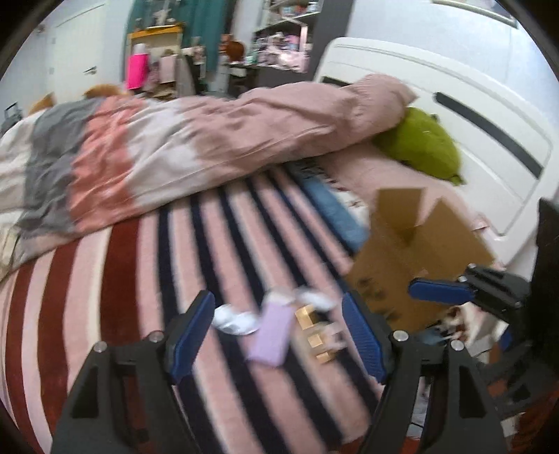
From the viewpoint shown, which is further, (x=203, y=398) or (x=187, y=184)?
(x=187, y=184)

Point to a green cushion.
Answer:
[423,143]

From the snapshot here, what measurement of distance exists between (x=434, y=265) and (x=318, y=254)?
0.224 m

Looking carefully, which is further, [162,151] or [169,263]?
[162,151]

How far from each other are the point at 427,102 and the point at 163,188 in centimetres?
99.8

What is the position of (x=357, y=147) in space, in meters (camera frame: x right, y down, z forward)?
(0.262, -0.291, 0.626)

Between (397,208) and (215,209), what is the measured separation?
1.160 feet

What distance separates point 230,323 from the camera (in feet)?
0.875

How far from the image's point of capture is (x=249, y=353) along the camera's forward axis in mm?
233

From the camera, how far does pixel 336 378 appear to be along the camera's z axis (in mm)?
235

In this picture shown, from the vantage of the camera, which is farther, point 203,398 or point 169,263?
point 169,263

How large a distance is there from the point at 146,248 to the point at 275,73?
1354mm

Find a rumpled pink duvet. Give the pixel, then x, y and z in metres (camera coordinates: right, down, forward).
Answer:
(196, 140), at (-0.178, -0.210, 0.409)

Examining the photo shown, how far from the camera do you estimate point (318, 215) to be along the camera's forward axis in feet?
1.578

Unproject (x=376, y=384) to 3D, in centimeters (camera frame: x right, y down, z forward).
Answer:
(14.0, 21.1, 22.7)

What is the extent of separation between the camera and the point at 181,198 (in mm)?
448

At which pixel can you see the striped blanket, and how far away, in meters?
[140, 297], 0.266 meters

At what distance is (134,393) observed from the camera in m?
0.166

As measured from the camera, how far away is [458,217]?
0.258 m

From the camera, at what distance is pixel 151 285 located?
0.286 meters
